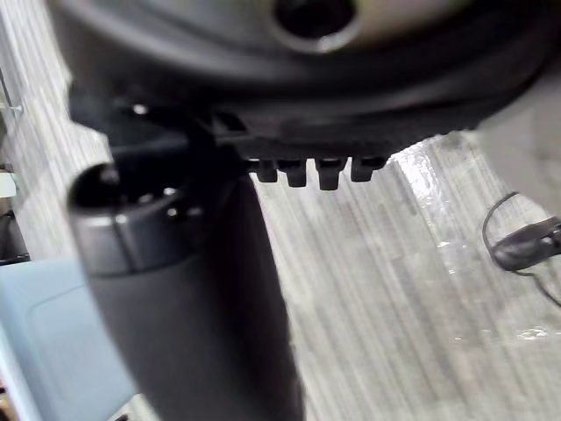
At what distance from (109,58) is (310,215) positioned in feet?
2.255

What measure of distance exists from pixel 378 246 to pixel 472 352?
32.2 centimetres

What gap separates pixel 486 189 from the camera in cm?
56.8

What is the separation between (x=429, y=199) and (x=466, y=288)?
22.0 centimetres

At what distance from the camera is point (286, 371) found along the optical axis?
85 mm

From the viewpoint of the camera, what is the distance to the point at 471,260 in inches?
23.62

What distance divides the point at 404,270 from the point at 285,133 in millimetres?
676

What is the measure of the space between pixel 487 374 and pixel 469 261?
0.908 feet

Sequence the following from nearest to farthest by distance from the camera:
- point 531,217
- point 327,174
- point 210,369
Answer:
1. point 210,369
2. point 327,174
3. point 531,217

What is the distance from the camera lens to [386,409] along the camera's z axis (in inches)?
28.72

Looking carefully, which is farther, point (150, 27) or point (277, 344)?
point (277, 344)

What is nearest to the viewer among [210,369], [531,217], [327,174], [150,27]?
[150,27]

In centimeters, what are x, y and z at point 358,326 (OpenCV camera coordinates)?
(19.2, 30.0, 71.9)

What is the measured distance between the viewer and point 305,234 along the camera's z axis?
0.742m

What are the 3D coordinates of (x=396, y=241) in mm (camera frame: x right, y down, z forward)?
(269, 64, 651)

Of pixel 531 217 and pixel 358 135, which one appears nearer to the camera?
pixel 358 135

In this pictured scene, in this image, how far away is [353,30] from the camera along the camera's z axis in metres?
0.045

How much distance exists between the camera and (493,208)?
572mm

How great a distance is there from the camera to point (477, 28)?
43 mm

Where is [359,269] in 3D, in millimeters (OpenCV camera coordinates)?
(191, 142, 695)

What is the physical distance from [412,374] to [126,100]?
84.4 cm

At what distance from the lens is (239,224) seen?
6.4 cm

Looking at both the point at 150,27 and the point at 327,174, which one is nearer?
the point at 150,27
